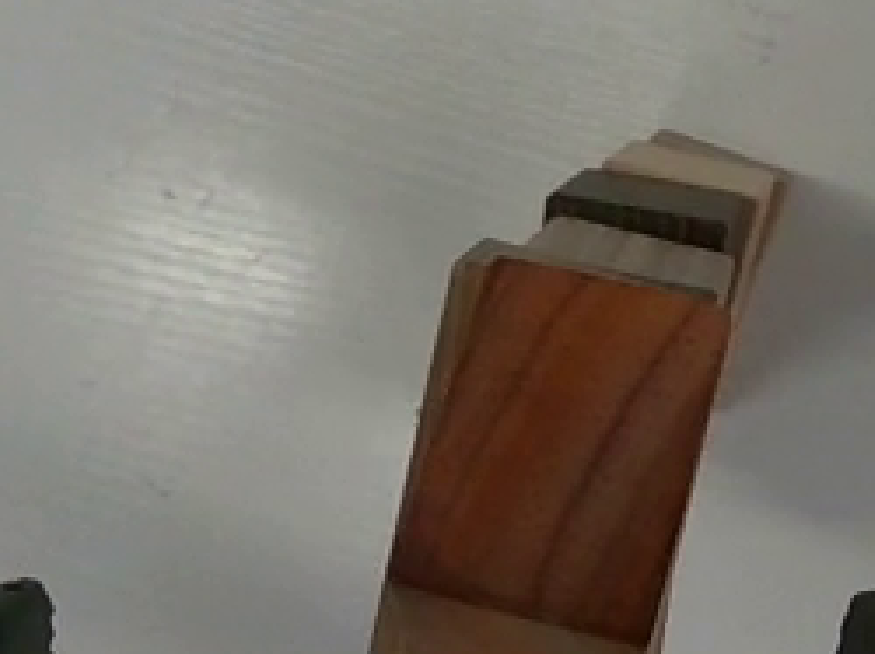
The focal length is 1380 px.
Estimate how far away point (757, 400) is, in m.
0.302
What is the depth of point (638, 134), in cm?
29.0
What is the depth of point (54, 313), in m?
0.345
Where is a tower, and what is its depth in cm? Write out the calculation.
Location: (547, 491)
Edge pixels: (427, 379), (701, 452)
Size in the image = sqrt((701 - 427)**2 + (452 - 379)**2) = 284 px
True size ~ 3.6 cm
Distance = focal length * true size / size in the image = 1380 * 3.6 / 284 = 17.5 cm
